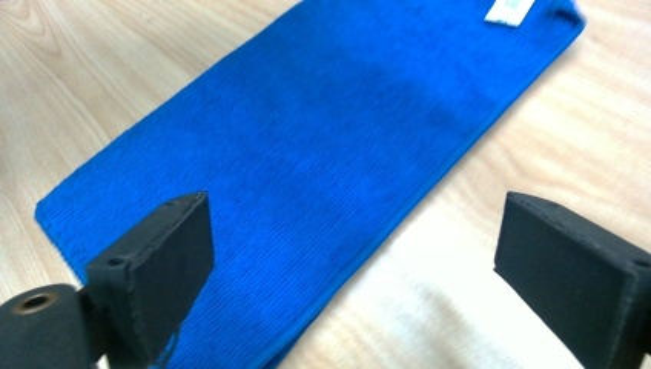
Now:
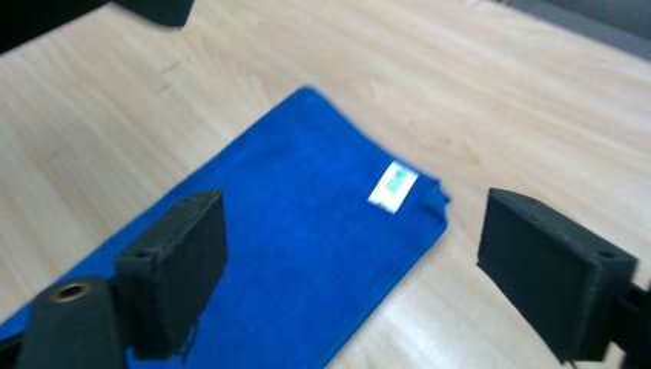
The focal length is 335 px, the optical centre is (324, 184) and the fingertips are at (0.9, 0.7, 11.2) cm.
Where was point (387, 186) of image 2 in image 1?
[506, 4]
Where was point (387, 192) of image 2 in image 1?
[507, 8]
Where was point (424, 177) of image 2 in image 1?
out of view
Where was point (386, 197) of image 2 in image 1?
[506, 13]
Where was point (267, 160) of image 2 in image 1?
out of view
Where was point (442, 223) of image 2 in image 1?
[578, 25]
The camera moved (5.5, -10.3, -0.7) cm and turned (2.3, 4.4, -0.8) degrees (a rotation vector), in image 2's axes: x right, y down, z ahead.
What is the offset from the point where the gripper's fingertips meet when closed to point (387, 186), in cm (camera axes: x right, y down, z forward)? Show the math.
In image 1: (506, 4)
Lens distortion: small
Without the rotation = (506, 4) rotated by (-2.3, -4.4, 0.8) degrees = (473, 29)
Shift in y = 29 − 186 = -157 px
Pixels from centre = 29 − 184 = -155 px
Depth = (focal length × move down − pixels from centre × move ahead) / shift = (335 × (-10.3) − (-155) × (-0.7)) / (-157) = (-3450.5 − 108.5) / (-157) = -3559 / (-157) = 22.7 cm
Right of the camera = (x − centre x) × depth / focal length = (387 − 324) × 22.7 / 335 = 4.3 cm
Down from the camera = (y − centre y) × depth / focal length = (186 − 184) × 22.7 / 335 = 0.1 cm
Offset = (right, down, depth) − fingertips = (4.3, 0.1, 22.7) − (0.9, 0.7, 11.2) = (3.4, -0.6, 11.5) cm
Would closing now pinch that exact spot? no
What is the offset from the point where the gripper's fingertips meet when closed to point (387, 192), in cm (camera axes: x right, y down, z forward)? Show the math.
In image 1: (507, 8)
Lens distortion: small
Without the rotation = (507, 8) rotated by (-2.3, -4.4, 0.8) degrees = (474, 33)
Shift in y = 33 − 192 = -159 px
Pixels from centre = 33 − 184 = -151 px
Depth = (focal length × move down − pixels from centre × move ahead) / shift = (335 × (-10.3) − (-151) × (-0.7)) / (-159) = (-3450.5 − 105.7) / (-159) = -3556.2 / (-159) = 22.4 cm
Right of the camera = (x − centre x) × depth / focal length = (387 − 324) × 22.4 / 335 = 4.2 cm
Down from the camera = (y − centre y) × depth / focal length = (192 − 184) × 22.4 / 335 = 0.5 cm
Offset = (right, down, depth) − fingertips = (4.2, 0.5, 22.4) − (0.9, 0.7, 11.2) = (3.3, -0.2, 11.2) cm
Would closing now pinch that exact spot? no
